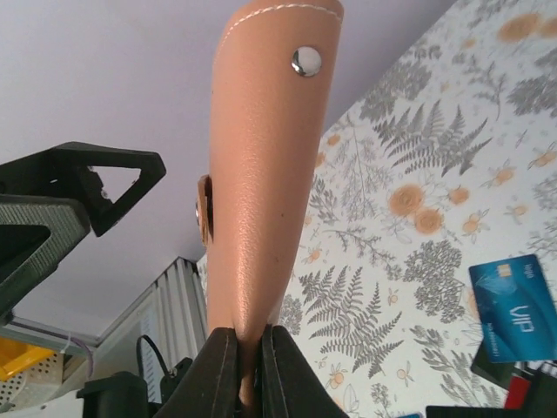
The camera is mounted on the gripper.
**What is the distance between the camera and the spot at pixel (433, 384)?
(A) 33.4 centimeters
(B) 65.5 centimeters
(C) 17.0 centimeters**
(A) 33.4 centimeters

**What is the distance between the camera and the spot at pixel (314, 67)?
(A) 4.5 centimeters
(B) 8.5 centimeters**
(B) 8.5 centimeters

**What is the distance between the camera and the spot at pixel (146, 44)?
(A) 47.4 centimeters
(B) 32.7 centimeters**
(A) 47.4 centimeters

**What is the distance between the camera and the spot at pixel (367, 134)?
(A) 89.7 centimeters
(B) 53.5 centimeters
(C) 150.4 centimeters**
(B) 53.5 centimeters

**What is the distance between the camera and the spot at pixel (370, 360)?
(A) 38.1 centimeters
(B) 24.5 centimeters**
(A) 38.1 centimeters

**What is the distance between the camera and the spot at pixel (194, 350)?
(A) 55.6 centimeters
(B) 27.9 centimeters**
(A) 55.6 centimeters

